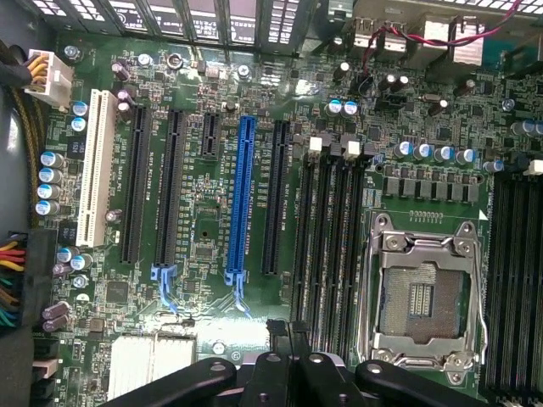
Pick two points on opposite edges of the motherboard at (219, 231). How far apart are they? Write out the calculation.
Physical span ≈ 26.9 cm
Edges: (43, 217), (488, 254)
Apparent span = √((488 - 43)² + (254 - 217)²) = 447 px
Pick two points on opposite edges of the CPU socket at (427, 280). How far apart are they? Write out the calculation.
Physical span ≈ 8.3 cm
Edges: (418, 368), (432, 233)
Apparent span = √((432 - 418)² + (368 - 233)²) = 136 px
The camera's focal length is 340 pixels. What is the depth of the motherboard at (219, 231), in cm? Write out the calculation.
Distance from the camera = focal length × physical span / apparent span = 340 × 26.9 / 447 = 20.5 cm
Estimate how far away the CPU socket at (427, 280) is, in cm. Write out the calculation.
Distance from the camera = focal length × physical span / apparent span = 340 × 8.3 / 136 = 20.8 cm
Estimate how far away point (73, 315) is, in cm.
19.0
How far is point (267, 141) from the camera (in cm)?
20.1
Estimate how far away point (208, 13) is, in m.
0.17
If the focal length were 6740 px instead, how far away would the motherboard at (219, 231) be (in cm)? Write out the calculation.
Distance from the camera = focal length × physical span / apparent span = 6740 × 26.9 / 447 = 405.6 cm
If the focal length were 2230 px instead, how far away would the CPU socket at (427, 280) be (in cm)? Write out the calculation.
Distance from the camera = focal length × physical span / apparent span = 2230 × 8.3 / 136 = 136.1 cm
